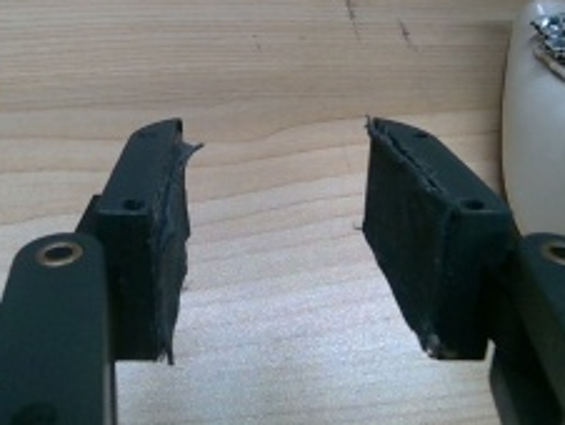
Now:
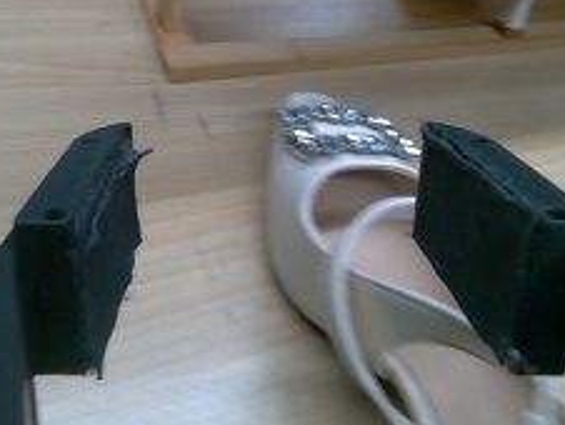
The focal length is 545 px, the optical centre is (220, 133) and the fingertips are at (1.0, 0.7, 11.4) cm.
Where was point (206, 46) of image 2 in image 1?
out of view
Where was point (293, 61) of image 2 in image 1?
out of view
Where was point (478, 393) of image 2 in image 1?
out of view
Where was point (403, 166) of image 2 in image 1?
out of view
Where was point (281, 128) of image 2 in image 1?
[533, 42]
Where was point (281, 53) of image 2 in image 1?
out of view
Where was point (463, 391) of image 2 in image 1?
out of view
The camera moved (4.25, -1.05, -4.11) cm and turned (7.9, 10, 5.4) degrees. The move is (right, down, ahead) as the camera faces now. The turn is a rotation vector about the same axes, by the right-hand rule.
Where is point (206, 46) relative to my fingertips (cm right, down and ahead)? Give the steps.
Match in image 1: out of view, so can't triangulate
Depth by eye ≈ 31.6 cm
Right of the camera = (x - centre x) × depth / focal length = (206 - 220) × 31.6 / 545 = -0.8 cm
Down from the camera = (y - centre y) × depth / focal length = (46 - 133) × 31.6 / 545 = -5.0 cm
From the fingertips = (right, down, depth) - fingertips = (-0.8, -5.0, 31.6) - (1.0, 0.7, 11.4) = (-1.8, -5.7, 20.2) cm
If I closed now, would that point be between the fingertips? no
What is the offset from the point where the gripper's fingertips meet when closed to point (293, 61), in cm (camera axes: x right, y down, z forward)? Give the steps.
Match in image 1: out of view, so can't triangulate
Depth by eye ≈ 32.1 cm
Right of the camera = (x - centre x) × depth / focal length = (293 - 220) × 32.1 / 545 = 4.3 cm
Down from the camera = (y - centre y) × depth / focal length = (61 - 133) × 32.1 / 545 = -4.2 cm
From the fingertips = (right, down, depth) - fingertips = (4.3, -4.2, 32.1) - (1.0, 0.7, 11.4) = (3.3, -4.9, 20.7) cm
If I closed now, would that point be between the fingertips? no
